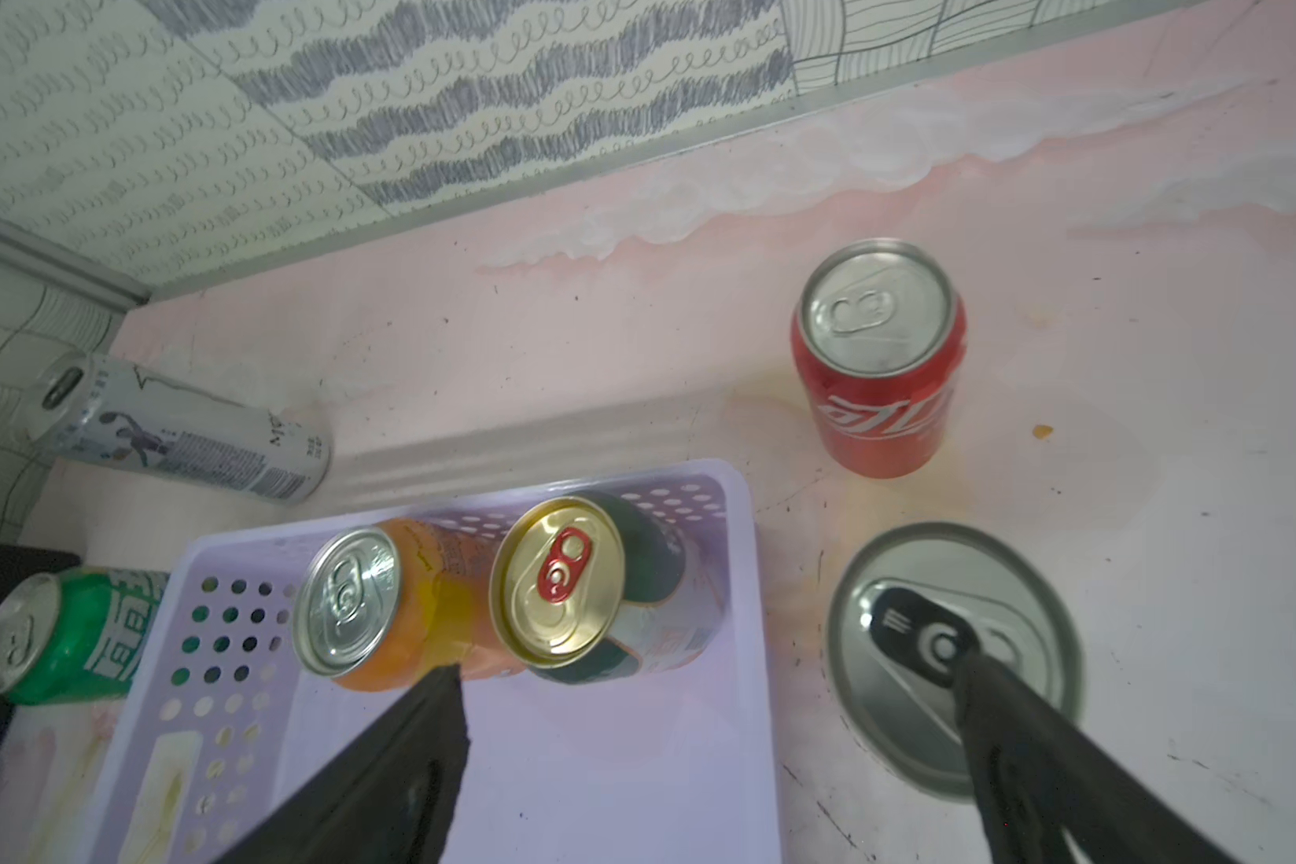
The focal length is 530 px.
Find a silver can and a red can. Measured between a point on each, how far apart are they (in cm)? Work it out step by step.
Silver can: at (103, 412), depth ≈ 29.2 cm
Red can: at (879, 317), depth ≈ 19.0 cm
Difference in the image plane ≈ 39.8 cm
Depth difference = 29.2 - 19.0 = 10.2 cm
Straight-line distance = √(difference in the image plane² + depth difference²) = √(39.8² + 10.2²) = 41.1 cm
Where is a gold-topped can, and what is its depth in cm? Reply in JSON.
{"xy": [606, 605], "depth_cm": 18.0}
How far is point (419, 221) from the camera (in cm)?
51.7
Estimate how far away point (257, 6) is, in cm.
36.0
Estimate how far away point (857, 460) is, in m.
0.25
